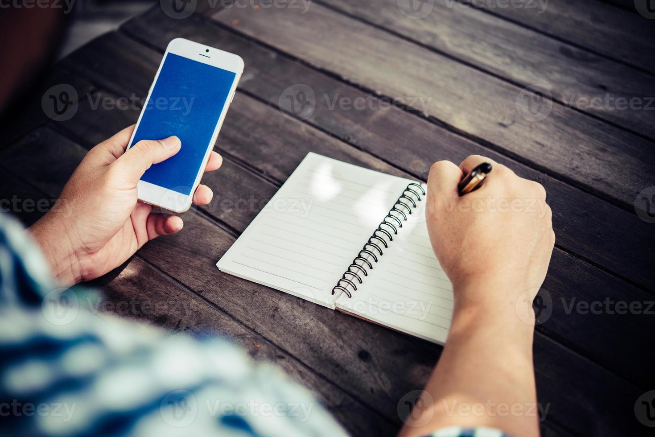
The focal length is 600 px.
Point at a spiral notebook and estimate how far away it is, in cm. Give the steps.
Position in the image: (350, 247)
Endpoints: (261, 212), (452, 290)
Apparent size = sqrt((452 - 261)**2 + (290 - 212)**2) = 206 px
Physical size ~ 16.1 cm
Distance from the camera = focal length * physical size / apparent size = 600 * 16.1 / 206 = 46.9 cm
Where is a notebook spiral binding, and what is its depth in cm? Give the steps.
Position in the image: (379, 240)
Endpoints: (333, 293), (420, 185)
Apparent size = sqrt((420 - 333)**2 + (293 - 185)**2) = 139 px
Physical size ~ 10.7 cm
Distance from the camera = focal length * physical size / apparent size = 600 * 10.7 / 139 = 46.2 cm
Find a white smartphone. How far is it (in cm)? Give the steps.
Position in the image: (185, 117)
Endpoints: (160, 207), (205, 46)
Apparent size = sqrt((205 - 160)**2 + (207 - 46)**2) = 167 px
Physical size ~ 13.8 cm
Distance from the camera = focal length * physical size / apparent size = 600 * 13.8 / 167 = 49.6 cm
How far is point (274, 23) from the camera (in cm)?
66.8
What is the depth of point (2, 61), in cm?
60.9
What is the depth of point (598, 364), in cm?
41.6
